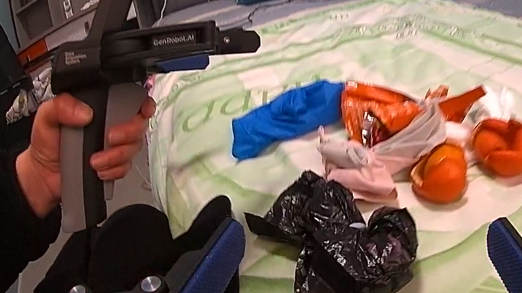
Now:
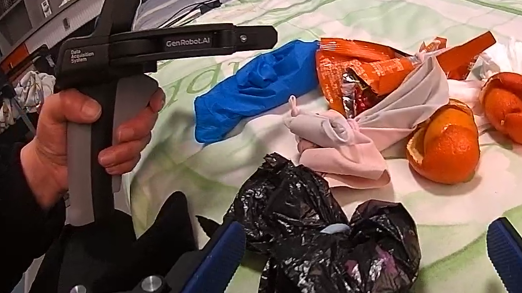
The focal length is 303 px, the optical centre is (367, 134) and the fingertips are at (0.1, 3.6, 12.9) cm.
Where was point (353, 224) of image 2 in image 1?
[371, 222]
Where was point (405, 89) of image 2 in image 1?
[412, 128]
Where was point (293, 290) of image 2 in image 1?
[325, 266]
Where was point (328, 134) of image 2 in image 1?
[352, 159]
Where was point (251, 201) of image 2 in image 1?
[288, 205]
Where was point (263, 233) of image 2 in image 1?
[297, 230]
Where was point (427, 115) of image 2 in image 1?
[428, 149]
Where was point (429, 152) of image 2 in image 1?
[428, 177]
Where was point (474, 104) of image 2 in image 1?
[465, 142]
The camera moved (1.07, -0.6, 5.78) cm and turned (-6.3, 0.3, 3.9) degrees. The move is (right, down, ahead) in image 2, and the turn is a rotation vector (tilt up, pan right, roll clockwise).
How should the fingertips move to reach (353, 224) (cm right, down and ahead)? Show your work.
Match in image 1: (371, 222)
Lens distortion: small
Corrected for the turn = (371, 222) rotated by (6.3, -0.3, -3.9) degrees = (374, 186)
Parallax in y = 186 − 224 = -38 px
Pixels from centre = 186 − 134 = 52 px
Depth = (focal length × move down − pixels from centre × move ahead) ÷ parallax = (303 × (-0.6) − 52 × 5.78) ÷ (-38) = (-181.8 − 300.56) ÷ (-38) = -482.36 ÷ (-38) = 12.7 cm
Right of the camera = (x − centre x) × depth ÷ focal length = (353 − 367) × 12.7 ÷ 303 = -0.6 cm
Down from the camera = (y − centre y) × depth ÷ focal length = (224 − 134) × 12.7 ÷ 303 = 3.8 cm
From the fingertips = (right, down, depth) − fingertips = (-0.6, 3.8, 12.7) − (0.1, 3.6, 12.9) = (-0.7, 0.2, -0.2) cm
Between the fingers? yes
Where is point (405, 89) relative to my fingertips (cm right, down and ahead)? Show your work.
Match in image 1: (412, 128)
Lens distortion: small
Corrected for the turn = (412, 128) rotated by (6.3, -0.3, -3.9) degrees = (409, 91)
Parallax in x = 409 − 405 = 4 px, too small to triangulate
Depth ≈ 20.0 cm
Right of the camera = (x − centre x) × depth ÷ focal length = (405 − 367) × 20.0 ÷ 303 = 2.5 cm
Down from the camera = (y − centre y) × depth ÷ focal length = (89 − 134) × 20.0 ÷ 303 = -3.0 cm
From the fingertips = (right, down, depth) − fingertips = (2.5, -3.0, 20.0) − (0.1, 3.6, 12.9) = (2.4, -6.6, 7.1) cm
Between the fingers? no
